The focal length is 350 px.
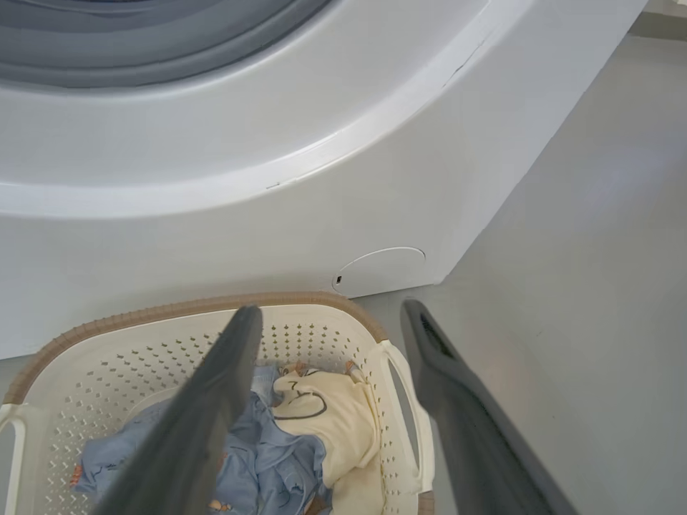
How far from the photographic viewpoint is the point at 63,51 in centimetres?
16.1

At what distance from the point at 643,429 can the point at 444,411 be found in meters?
0.52

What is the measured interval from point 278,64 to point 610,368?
0.54 m

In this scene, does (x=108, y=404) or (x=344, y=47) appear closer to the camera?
(x=344, y=47)

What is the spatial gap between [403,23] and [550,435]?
0.45 metres

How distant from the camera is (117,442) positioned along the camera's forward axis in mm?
267

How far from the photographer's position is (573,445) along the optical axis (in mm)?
402

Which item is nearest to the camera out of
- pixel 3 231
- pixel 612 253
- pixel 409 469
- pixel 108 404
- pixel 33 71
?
pixel 33 71

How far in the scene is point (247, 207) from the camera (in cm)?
24.8

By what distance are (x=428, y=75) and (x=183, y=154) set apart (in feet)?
0.51

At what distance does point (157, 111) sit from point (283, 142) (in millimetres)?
73

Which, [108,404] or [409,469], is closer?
[409,469]

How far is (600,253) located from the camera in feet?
1.88

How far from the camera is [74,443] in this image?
0.27 metres

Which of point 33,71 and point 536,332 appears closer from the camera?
point 33,71

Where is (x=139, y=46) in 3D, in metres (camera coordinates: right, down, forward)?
(-0.100, -0.104, 0.168)

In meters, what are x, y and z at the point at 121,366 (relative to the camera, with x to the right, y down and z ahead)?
(-0.195, 0.096, 0.308)

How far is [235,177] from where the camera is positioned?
0.24 metres

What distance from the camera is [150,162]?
213 millimetres

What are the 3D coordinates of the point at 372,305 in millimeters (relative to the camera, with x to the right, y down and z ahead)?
(38, 63, 462)

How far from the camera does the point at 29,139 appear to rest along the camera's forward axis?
17.9 centimetres

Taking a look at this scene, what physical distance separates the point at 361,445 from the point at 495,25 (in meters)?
0.32

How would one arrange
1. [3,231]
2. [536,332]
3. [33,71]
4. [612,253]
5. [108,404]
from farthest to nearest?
[612,253]
[536,332]
[108,404]
[3,231]
[33,71]
